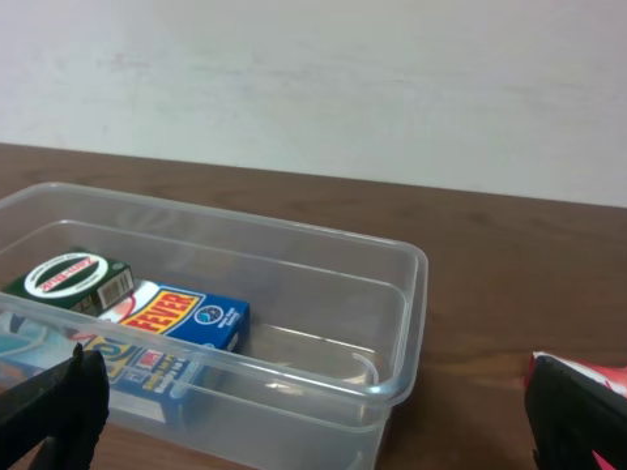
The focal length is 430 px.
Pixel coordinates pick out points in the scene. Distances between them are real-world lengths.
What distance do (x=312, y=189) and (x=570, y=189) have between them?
1.138ft

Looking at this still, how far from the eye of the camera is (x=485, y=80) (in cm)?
51.6

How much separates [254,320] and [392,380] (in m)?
0.185

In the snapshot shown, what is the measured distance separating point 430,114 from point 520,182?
0.513 ft

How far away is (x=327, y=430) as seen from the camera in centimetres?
20.7

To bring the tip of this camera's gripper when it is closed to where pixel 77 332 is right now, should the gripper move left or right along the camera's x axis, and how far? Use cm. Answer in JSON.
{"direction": "left", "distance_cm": 12.7}

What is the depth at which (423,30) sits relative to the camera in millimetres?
501

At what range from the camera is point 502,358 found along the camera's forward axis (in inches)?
13.06

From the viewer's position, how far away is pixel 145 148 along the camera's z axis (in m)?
0.657

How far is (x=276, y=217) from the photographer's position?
51.6cm

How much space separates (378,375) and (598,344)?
0.194 metres

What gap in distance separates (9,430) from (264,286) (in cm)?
26.6

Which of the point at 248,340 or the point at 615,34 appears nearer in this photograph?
the point at 248,340

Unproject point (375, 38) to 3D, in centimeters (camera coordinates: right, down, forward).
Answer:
(7.6, -24.1, 51.6)

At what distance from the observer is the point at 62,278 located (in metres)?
0.310

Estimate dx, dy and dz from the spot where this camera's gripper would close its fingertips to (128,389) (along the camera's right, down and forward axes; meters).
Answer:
(-0.105, 0.053, 0.144)

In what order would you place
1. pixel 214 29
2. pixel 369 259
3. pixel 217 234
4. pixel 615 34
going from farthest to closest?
pixel 214 29 → pixel 615 34 → pixel 217 234 → pixel 369 259

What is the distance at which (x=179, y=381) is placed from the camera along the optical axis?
0.215 meters

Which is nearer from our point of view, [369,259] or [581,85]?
[369,259]

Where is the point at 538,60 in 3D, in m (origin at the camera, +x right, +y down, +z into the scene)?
(0.266, -0.206, 0.495)

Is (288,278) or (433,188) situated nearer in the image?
(288,278)

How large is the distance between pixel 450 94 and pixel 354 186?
0.171m

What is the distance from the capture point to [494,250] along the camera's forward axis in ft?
1.538

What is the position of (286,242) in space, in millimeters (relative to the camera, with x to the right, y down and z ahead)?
(-19, 5, 308)

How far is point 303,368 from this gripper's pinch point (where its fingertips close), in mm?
232

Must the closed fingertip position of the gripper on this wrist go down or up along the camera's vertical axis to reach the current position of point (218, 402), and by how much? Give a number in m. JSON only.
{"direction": "down", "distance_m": 0.052}

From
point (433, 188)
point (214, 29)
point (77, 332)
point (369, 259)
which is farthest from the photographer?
point (433, 188)
